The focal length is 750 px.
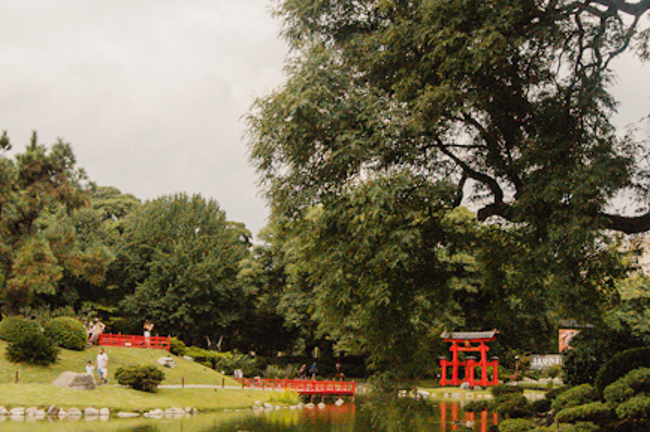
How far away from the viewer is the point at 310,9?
13.2m

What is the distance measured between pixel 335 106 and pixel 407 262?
2.71m

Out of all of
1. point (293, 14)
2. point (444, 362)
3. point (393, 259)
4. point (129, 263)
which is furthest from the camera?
point (129, 263)

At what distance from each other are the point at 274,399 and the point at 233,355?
39.8ft

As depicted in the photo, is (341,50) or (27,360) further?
(27,360)

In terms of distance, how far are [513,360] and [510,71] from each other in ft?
126

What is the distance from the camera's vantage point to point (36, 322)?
33357 millimetres

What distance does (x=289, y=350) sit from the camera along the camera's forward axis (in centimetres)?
5504

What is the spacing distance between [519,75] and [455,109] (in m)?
1.83

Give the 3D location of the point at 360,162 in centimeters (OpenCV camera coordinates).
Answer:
(56, -83, 1191)

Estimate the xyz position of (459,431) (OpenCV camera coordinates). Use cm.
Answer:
(330, 527, 1819)

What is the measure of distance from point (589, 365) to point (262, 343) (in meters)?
35.3

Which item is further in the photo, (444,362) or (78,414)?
(444,362)

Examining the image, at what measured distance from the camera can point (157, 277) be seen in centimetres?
4945

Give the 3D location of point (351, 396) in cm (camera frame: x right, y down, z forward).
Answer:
(144, 969, 3982)

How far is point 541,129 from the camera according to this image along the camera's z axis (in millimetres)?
12798

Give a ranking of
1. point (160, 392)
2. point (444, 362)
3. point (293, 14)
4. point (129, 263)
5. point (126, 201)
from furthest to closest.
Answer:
point (126, 201) → point (129, 263) → point (444, 362) → point (160, 392) → point (293, 14)

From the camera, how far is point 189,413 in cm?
2865

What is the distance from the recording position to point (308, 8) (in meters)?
13.2

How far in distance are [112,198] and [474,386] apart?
37670mm

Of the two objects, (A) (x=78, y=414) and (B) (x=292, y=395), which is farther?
(B) (x=292, y=395)

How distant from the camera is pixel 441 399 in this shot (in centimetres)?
3849

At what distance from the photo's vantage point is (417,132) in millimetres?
11684
